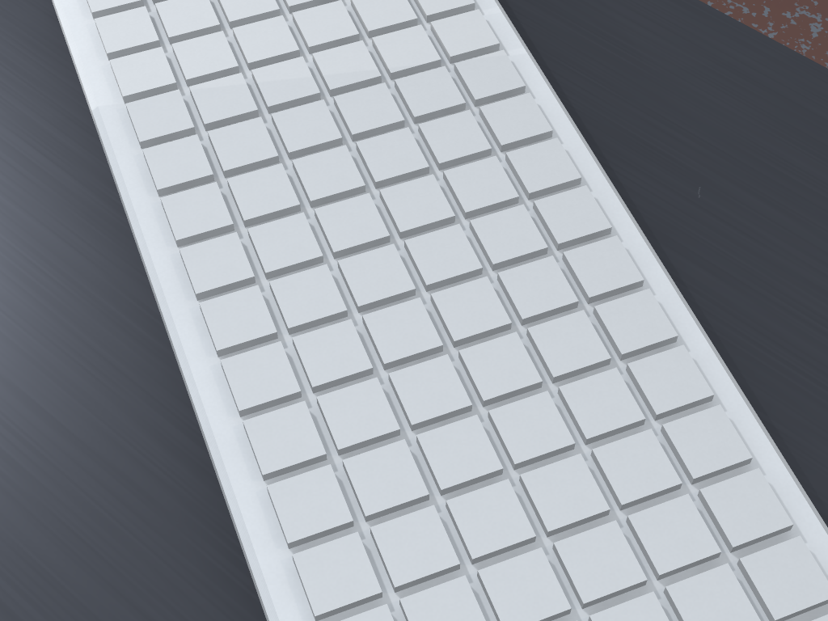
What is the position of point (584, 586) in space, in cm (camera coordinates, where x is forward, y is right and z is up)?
(30.4, 3.8, -6.2)

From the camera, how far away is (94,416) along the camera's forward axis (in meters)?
0.349

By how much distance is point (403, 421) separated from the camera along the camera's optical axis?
33.2cm

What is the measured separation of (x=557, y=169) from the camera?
0.376 meters

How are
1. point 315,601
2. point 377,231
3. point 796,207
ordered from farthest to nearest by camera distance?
point 796,207, point 377,231, point 315,601

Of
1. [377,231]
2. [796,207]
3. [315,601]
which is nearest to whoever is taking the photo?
[315,601]

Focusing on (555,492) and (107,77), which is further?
(107,77)

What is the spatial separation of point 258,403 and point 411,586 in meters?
0.060

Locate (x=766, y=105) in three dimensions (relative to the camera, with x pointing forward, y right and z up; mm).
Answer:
(414, 108, 63)

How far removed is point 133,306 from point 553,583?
0.141 meters

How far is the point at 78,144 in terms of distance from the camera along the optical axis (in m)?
0.403

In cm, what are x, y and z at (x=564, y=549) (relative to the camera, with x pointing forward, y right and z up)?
(30.9, 3.5, -5.5)

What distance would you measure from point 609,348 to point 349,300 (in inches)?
2.70

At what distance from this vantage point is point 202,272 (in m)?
0.355

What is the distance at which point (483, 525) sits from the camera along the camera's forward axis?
31.3 cm

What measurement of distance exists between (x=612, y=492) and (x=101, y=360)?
139 millimetres

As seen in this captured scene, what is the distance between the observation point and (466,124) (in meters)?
0.386

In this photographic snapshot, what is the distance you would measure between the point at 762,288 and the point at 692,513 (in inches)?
3.38

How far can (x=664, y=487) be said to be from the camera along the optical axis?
319 millimetres

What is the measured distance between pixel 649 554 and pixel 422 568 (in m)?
0.052

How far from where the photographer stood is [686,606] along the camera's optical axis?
0.302 meters

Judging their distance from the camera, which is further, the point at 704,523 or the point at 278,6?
the point at 278,6
